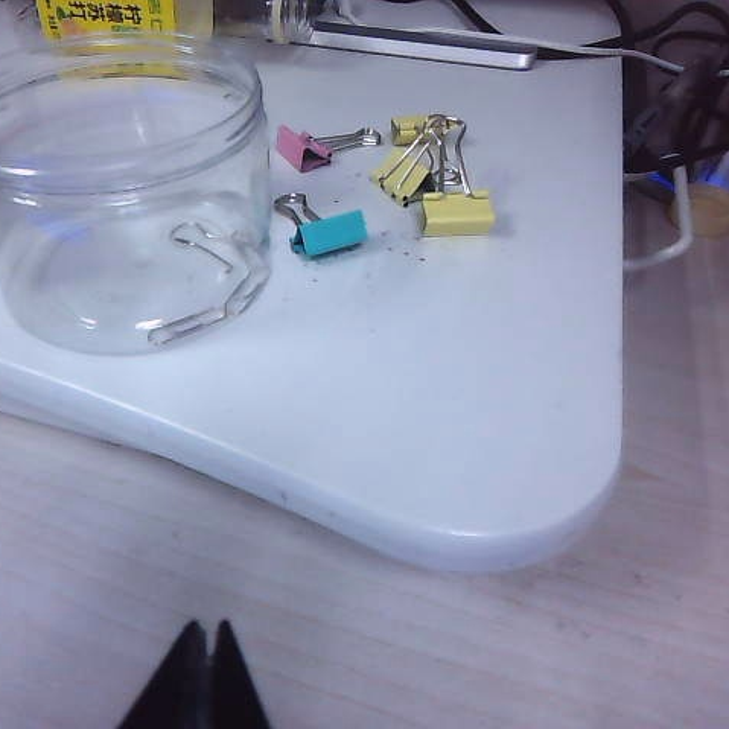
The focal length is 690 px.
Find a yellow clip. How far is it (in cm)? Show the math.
Location: (454, 215)
Edge pixels: (423, 214), (493, 212)
Apparent size = sqrt((493 - 423)^2 + (214 - 212)^2) = 70 px
Actual size ≈ 2.7 cm
Distance = focal length * actual size / apparent size = 690 * 2.7 / 70 = 26.6 cm
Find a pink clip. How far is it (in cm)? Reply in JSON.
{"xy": [308, 154], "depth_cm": 31.6}
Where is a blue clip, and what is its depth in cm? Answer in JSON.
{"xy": [318, 235], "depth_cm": 25.3}
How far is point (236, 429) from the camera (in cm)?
19.9
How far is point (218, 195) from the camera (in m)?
0.214
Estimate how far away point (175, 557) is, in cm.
23.6
